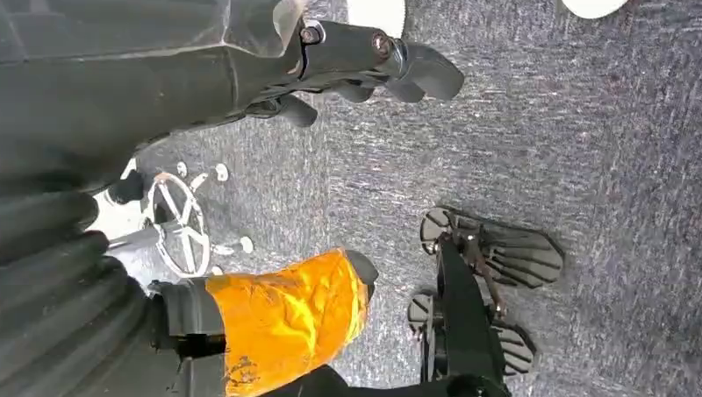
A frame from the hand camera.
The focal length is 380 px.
How far off is the spot at pixel (x=453, y=337) from whoever took this picture? Use cm. Round it.
37
100 centimeters: is the spot at pixel (x=494, y=194) farther than that from the camera? Reply YES or NO.
NO
How much distance lies between the spot at pixel (x=375, y=185) and the spot at pixel (x=657, y=166), point to point? Use cm. Round it.
45
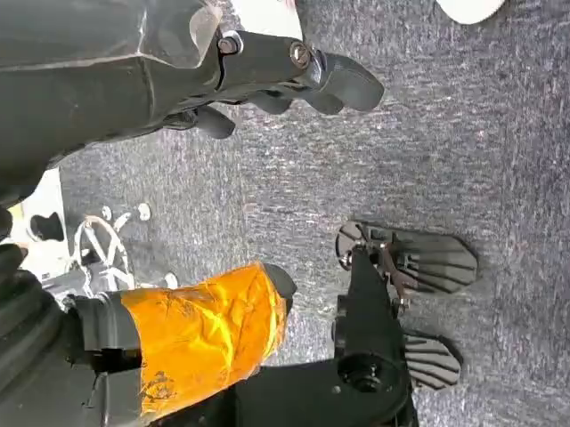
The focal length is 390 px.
How far off is the spot at pixel (x=309, y=124) from whoever took this picture? Use cm. Round it.
74
41 centimeters: is the spot at pixel (x=504, y=124) farther than that from the camera? Reply YES or NO.
YES
How much distance lies between the spot at pixel (x=52, y=200) and the spot at pixel (x=444, y=190), point to point? Use cm. Round it.
131
